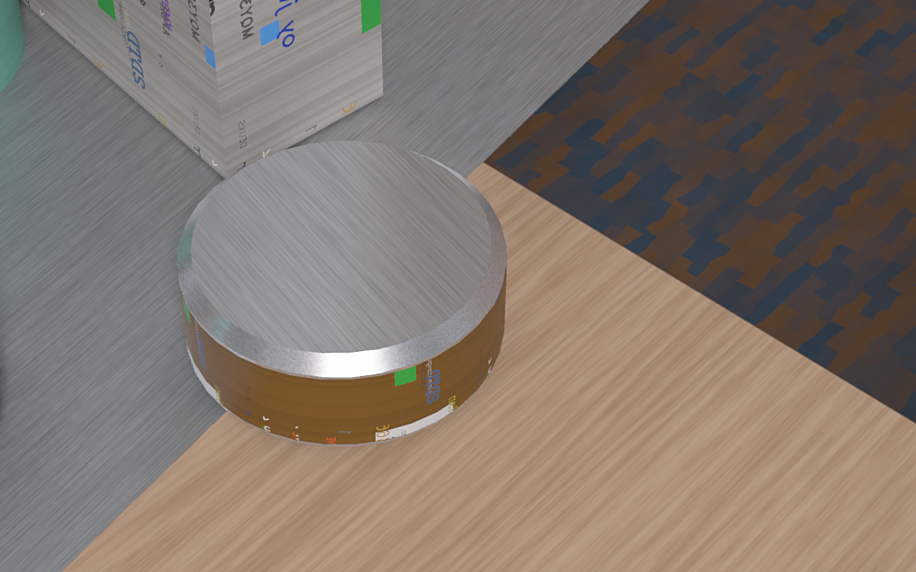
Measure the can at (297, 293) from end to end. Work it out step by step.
Real size: about 8.2 cm
Opposite edges: (179, 293), (505, 293)
Size in pixels = 505 - 179 = 326 px
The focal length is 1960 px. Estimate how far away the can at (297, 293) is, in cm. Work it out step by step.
Depth = focal length * real size / size in pixels = 1960 * 8.2 / 326 = 49.3 cm
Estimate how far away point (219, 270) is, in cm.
49.5
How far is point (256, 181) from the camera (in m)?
0.518
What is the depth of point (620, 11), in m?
0.624
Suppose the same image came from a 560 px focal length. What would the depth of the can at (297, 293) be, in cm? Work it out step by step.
Depth = focal length * real size / size in pixels = 560 * 8.2 / 326 = 14.1 cm
